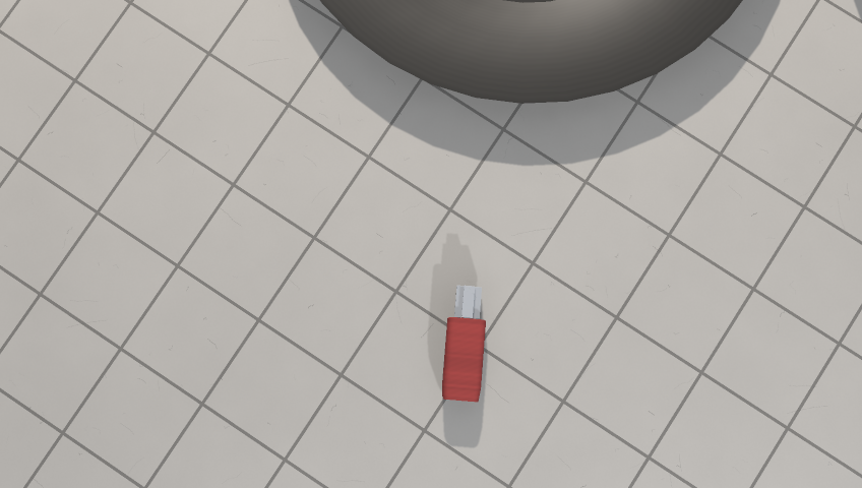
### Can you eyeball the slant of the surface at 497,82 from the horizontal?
11°

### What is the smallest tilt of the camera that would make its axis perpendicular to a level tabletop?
7°

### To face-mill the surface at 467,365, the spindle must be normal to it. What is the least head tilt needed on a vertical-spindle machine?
0°

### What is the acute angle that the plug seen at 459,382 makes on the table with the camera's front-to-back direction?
8°

